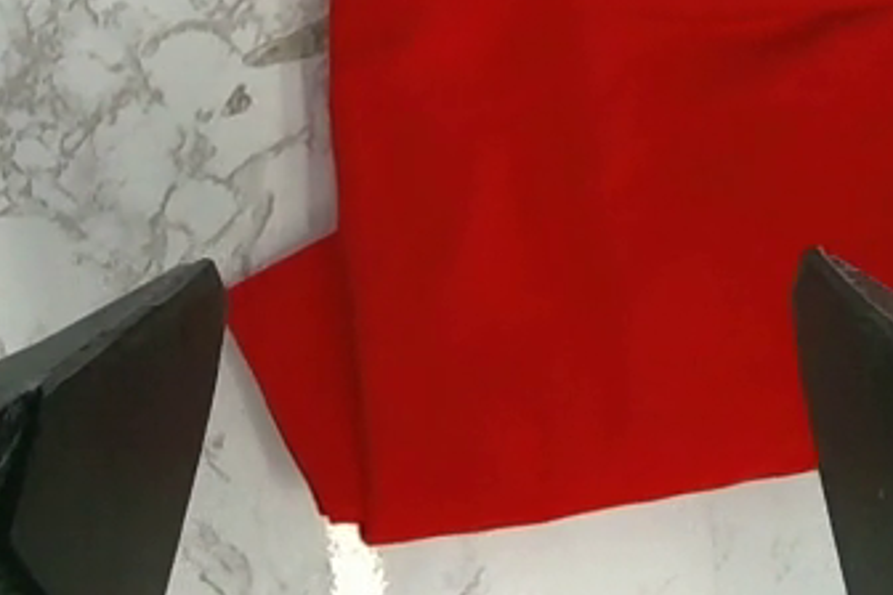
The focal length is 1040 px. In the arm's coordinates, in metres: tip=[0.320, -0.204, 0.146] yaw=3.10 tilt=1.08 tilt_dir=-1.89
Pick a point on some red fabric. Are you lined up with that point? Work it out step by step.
Red fabric: pixel (673, 27)
Where the gripper would land if lowered straight down: (290, 294)
Error right in the image ≈ 0.104 m
Error up in the image ≈ 0.074 m
Image right, in the arm's axes = (cos(yaw), sin(yaw)) = (cos(3.10), sin(3.10)) = (-0.999, 0.042)
Image up, in the arm's axes = (-sin(yaw), cos(yaw)) = (-0.042, -0.999)
Move = error right × image right + error up × image up = 0.104 × (-0.999, 0.042) + 0.074 × (-0.042, -0.999) = (-0.107, -0.070) m
New position = tip + move = (0.320, -0.204) + (-0.107, -0.070) = (0.213, -0.274) m
Length of the move = √((-0.107)² + (-0.070)²) = 0.128 m
Lined up (within 0.02 m)? 0.128 ≥ 0.02, so no
